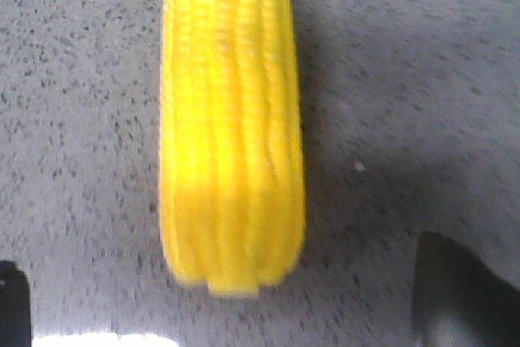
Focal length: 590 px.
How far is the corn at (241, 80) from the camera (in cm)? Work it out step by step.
Actual size ~ 4.6 cm
Endpoints: (161, 80), (297, 80)
Apparent size = 297 - 161 = 136 px
Depth = focal length * actual size / apparent size = 590 * 4.6 / 136 = 20.0 cm
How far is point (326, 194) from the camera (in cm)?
23.2
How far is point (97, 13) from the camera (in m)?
0.241
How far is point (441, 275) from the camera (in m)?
0.106
